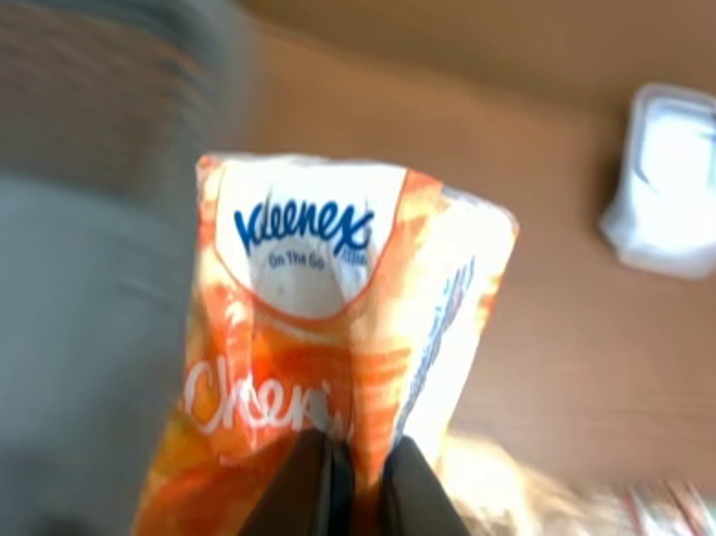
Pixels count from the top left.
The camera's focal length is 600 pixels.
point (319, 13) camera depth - 60.5 cm
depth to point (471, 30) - 57.5 cm
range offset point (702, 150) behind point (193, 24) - 25.1 cm
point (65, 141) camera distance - 42.9 cm
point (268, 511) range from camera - 6.8 cm
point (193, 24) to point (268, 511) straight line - 25.8 cm
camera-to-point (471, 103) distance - 61.7 cm
